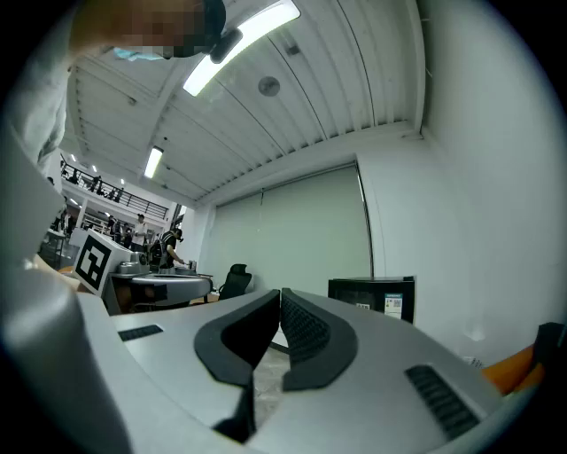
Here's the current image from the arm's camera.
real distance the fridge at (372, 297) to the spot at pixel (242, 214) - 2.77 meters
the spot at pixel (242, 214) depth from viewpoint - 2.84 meters
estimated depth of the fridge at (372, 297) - 0.44 meters
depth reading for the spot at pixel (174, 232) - 2.14 meters
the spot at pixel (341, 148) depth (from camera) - 1.67 meters
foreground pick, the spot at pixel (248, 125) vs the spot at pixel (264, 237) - the spot at pixel (248, 125)
